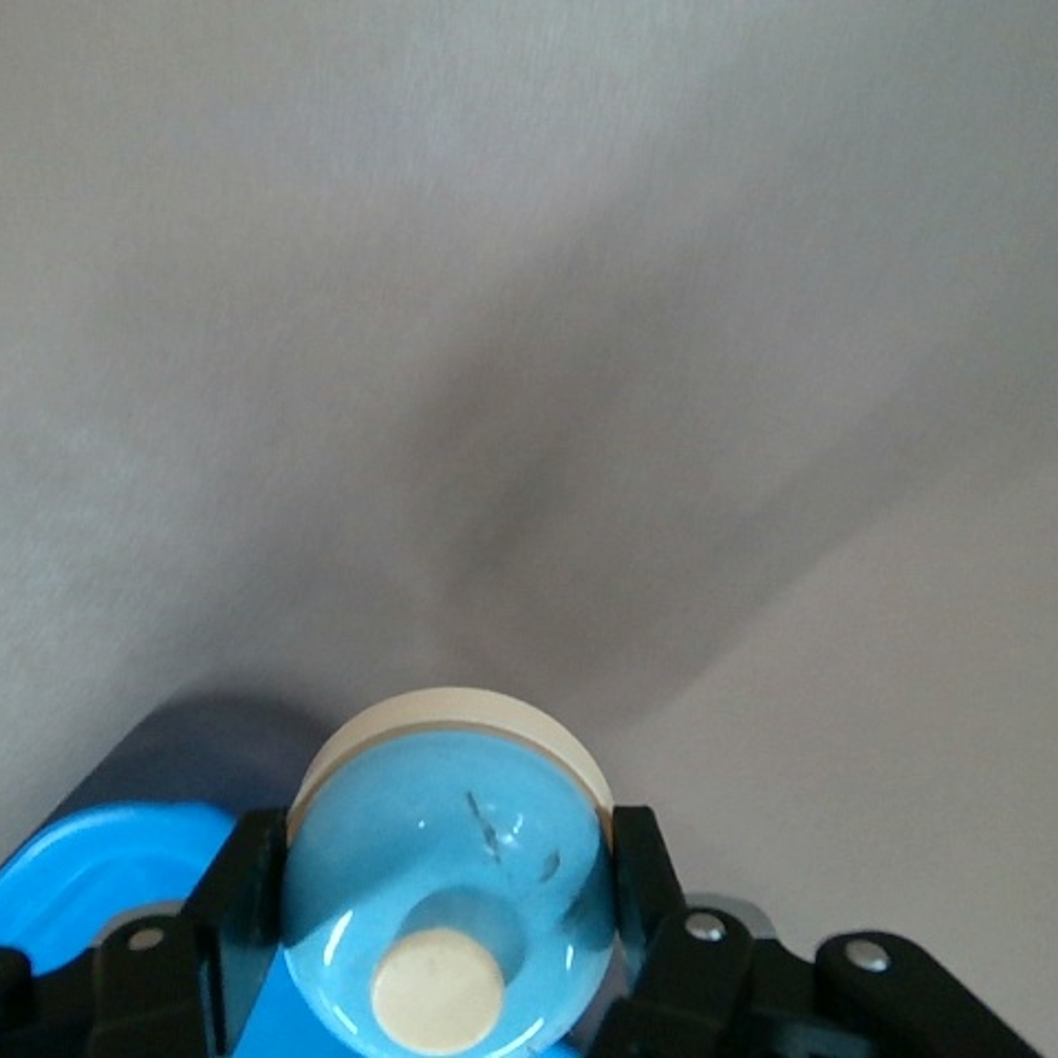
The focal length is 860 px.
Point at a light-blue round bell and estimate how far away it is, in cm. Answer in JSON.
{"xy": [446, 882], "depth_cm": 12.5}
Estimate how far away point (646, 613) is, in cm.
20.9
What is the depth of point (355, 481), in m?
0.195
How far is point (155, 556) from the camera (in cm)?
20.0
